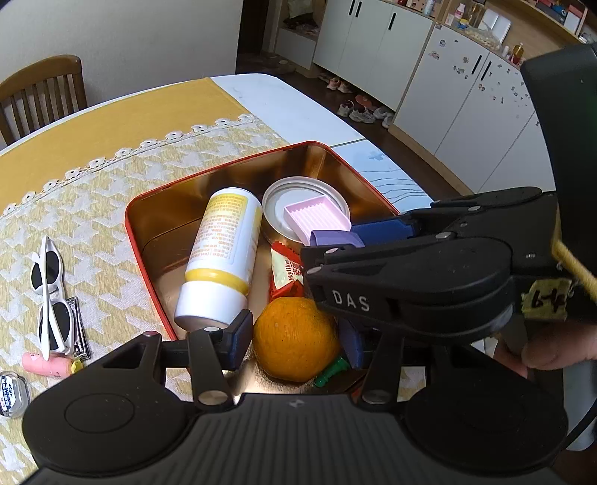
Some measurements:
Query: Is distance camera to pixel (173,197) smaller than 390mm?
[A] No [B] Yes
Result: B
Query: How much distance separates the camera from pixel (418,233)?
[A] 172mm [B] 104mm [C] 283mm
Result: A
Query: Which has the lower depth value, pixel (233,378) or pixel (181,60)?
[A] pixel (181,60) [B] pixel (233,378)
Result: B
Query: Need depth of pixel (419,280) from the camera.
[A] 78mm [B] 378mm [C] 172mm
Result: A
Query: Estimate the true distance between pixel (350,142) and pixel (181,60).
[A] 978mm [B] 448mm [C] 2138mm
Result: A
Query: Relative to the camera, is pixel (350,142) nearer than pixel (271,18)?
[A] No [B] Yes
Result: B
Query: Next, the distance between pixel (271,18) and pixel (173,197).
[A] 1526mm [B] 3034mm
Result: B
